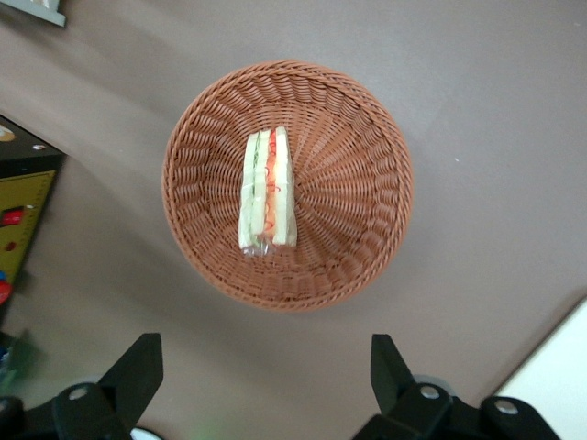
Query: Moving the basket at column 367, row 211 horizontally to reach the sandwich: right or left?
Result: Left.
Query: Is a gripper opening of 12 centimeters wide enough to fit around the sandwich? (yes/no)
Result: Yes.
